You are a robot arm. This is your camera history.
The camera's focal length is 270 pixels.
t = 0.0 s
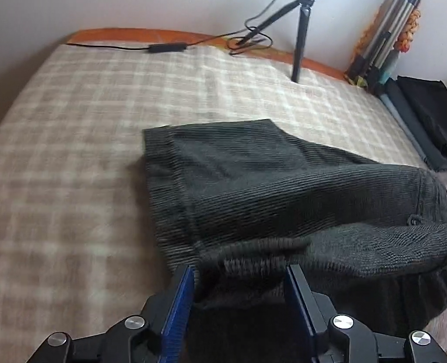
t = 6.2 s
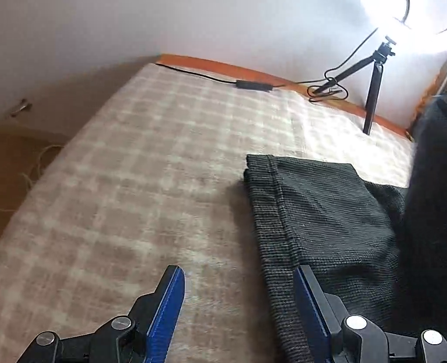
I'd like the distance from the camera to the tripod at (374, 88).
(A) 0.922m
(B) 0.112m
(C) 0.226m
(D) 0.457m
(D) 0.457m
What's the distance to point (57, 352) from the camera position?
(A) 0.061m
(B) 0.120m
(A) 0.061m
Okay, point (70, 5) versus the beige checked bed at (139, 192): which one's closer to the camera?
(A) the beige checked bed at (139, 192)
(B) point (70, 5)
(A) the beige checked bed at (139, 192)
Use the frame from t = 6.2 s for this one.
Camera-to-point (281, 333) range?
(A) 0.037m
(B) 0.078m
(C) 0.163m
(C) 0.163m
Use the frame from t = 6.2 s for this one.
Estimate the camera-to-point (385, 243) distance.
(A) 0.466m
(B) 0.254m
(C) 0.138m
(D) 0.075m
(B) 0.254m
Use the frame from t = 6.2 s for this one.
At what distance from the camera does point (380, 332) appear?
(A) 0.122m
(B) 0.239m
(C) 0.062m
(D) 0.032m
(C) 0.062m
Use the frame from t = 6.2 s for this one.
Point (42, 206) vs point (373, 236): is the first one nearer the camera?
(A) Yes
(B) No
(A) Yes
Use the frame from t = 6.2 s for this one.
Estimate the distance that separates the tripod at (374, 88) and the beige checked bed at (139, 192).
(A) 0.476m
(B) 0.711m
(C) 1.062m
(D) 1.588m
(A) 0.476m
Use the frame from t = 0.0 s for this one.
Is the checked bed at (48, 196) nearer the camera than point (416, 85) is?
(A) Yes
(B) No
(A) Yes
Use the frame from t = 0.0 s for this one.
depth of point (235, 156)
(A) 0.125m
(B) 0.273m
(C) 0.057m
(B) 0.273m
